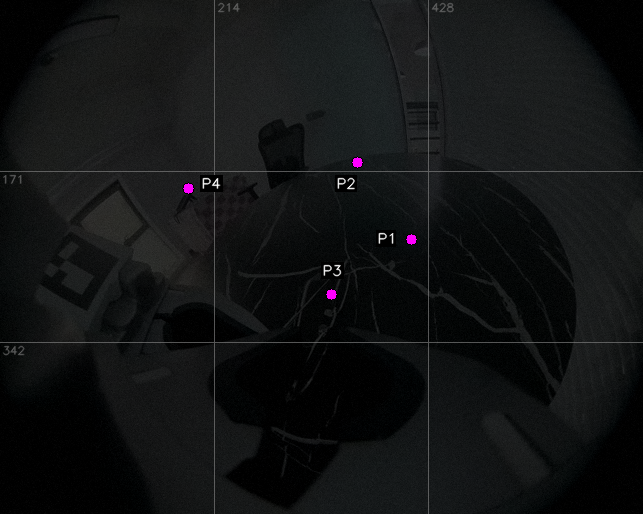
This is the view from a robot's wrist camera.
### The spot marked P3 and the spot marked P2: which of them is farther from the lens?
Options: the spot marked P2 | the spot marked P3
the spot marked P2

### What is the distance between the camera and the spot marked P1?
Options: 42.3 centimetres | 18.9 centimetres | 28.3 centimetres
18.9 centimetres

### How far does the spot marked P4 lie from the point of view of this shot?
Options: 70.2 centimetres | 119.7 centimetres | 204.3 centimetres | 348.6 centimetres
204.3 centimetres

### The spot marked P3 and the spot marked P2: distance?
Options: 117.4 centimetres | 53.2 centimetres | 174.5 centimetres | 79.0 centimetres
53.2 centimetres

